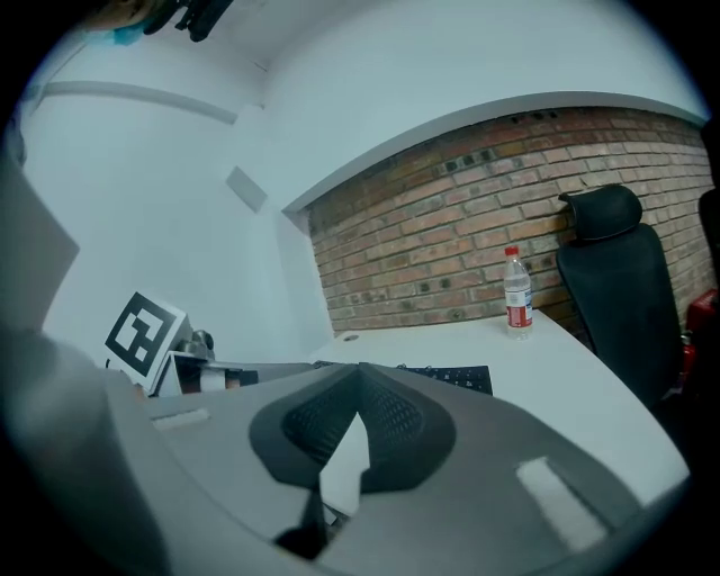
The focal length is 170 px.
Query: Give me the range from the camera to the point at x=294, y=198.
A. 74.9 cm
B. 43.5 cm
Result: A. 74.9 cm
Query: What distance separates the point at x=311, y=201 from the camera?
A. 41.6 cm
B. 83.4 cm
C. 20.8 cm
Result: B. 83.4 cm
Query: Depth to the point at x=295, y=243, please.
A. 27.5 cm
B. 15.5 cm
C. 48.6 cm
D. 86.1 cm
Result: D. 86.1 cm
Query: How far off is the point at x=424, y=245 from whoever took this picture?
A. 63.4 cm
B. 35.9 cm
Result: A. 63.4 cm
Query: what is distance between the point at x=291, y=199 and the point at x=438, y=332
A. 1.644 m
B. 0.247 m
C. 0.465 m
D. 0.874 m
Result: D. 0.874 m
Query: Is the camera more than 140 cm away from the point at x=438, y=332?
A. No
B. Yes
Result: A. No
